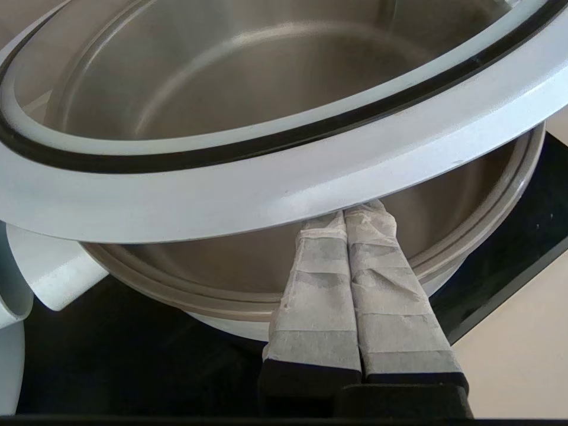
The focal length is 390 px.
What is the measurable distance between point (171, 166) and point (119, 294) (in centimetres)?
24.2

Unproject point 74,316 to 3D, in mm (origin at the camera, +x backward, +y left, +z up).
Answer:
(-315, 166, -83)

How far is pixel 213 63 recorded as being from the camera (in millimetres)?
377

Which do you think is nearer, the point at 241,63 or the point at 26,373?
the point at 26,373

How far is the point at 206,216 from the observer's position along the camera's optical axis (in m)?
0.105

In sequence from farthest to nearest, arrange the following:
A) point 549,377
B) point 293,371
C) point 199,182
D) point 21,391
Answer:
point 21,391 > point 549,377 > point 199,182 > point 293,371

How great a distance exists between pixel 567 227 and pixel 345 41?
256mm

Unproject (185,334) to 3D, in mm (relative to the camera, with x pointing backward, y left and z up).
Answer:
(-297, 75, -93)

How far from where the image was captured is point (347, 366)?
0.074 meters

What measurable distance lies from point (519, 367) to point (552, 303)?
5.5cm

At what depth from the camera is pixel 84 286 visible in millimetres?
243

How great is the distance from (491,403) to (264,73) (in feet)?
1.103

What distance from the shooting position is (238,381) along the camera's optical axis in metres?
0.276

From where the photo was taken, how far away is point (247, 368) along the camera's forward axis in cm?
28.0

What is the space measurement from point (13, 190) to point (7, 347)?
21.2 cm

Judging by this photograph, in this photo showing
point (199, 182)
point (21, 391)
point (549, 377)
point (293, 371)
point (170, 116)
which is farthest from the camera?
point (170, 116)

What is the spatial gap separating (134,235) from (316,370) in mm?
66

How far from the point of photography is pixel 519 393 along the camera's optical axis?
24.6 cm

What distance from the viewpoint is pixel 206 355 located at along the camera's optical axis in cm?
28.8

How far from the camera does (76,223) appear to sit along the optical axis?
119 millimetres

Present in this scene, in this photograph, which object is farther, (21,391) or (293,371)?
(21,391)

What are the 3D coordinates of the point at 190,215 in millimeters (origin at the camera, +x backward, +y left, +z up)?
(-107, 25, -1)

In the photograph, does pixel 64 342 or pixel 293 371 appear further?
pixel 64 342
